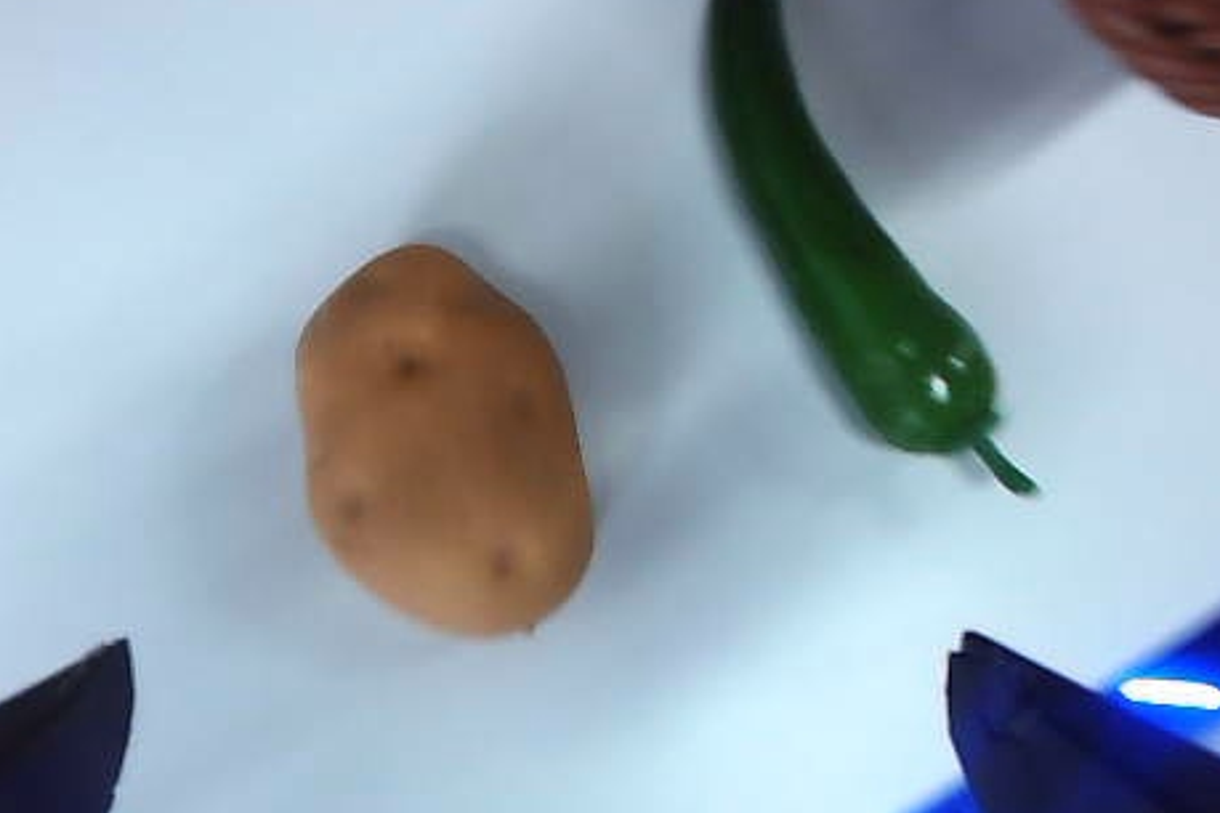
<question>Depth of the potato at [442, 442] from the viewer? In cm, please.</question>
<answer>24.9cm</answer>
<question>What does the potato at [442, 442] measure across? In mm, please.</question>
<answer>60mm</answer>
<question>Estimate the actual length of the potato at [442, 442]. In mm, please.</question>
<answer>91mm</answer>
